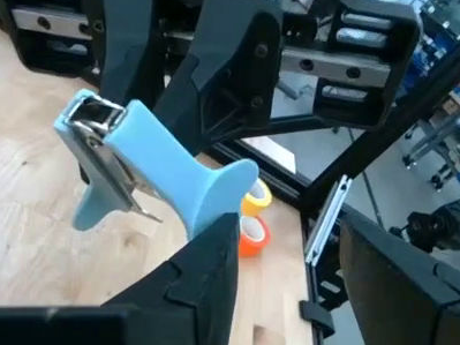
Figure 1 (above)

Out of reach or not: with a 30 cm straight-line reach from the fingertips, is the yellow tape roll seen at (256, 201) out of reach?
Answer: yes
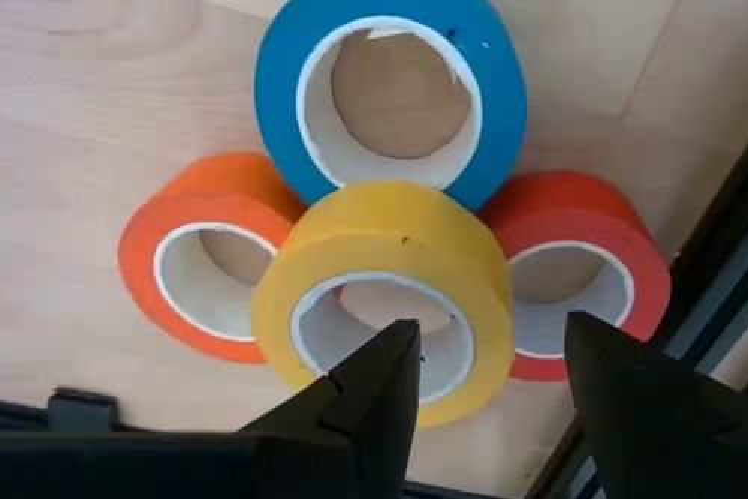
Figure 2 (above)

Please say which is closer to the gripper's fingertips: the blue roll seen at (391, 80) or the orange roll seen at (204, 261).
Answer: blue roll
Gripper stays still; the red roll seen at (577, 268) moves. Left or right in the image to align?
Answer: left
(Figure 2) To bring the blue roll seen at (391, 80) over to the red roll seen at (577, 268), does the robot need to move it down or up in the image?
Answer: down
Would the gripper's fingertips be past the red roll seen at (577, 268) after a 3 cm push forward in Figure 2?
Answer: no
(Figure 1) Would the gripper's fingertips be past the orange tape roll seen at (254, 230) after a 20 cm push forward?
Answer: no
